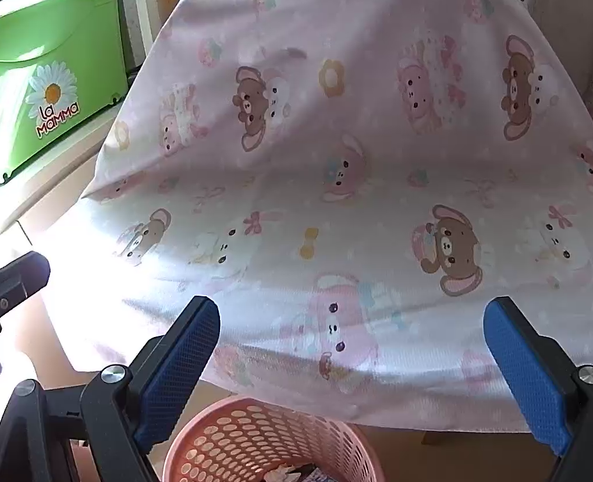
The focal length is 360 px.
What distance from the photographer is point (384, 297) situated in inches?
8.86

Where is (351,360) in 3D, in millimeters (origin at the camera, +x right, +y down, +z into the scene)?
(29, 68, 194)

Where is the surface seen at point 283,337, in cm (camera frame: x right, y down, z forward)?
(-0.9, 5.9, 21.3)

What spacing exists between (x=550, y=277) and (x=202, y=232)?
0.921 feet

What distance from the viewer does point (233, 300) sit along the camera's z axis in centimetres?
24.3

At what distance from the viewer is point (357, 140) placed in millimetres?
331

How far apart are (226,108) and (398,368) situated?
282 mm

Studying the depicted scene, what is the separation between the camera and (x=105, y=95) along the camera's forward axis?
59.2 centimetres

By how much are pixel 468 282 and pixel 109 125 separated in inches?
24.45

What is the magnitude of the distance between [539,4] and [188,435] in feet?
2.355

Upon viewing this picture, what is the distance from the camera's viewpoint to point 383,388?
18.1 cm

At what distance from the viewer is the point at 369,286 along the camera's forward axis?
234mm

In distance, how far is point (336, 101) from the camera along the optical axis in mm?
306

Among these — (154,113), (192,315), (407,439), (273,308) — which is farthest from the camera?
(407,439)

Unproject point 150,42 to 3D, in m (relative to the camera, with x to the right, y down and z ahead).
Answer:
(-0.313, -0.384, 0.602)

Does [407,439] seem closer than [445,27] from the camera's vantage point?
No

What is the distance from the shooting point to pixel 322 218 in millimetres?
298

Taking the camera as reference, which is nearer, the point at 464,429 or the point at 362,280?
the point at 464,429

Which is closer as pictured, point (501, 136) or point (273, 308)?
point (273, 308)

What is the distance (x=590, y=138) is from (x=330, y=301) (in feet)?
1.006

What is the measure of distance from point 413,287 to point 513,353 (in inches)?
5.74

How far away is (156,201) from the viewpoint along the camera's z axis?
359mm

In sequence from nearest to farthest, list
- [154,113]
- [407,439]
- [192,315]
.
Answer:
[192,315], [154,113], [407,439]
